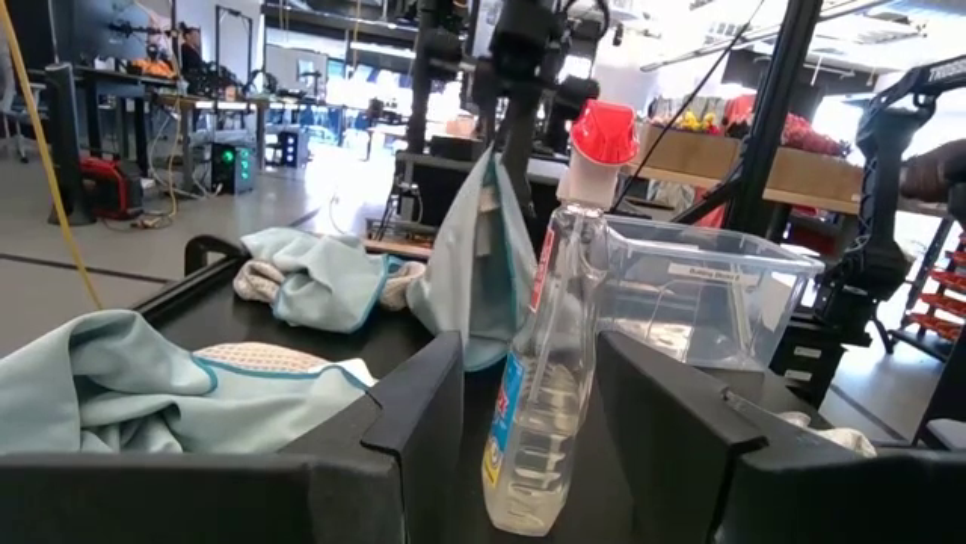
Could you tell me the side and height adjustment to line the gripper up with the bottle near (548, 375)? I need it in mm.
right 24mm, then down 91mm
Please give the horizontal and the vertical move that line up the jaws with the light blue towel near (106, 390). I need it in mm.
left 256mm, then down 120mm
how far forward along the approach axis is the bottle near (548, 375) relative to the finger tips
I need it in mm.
144mm
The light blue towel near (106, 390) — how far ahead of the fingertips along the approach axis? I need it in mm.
170mm
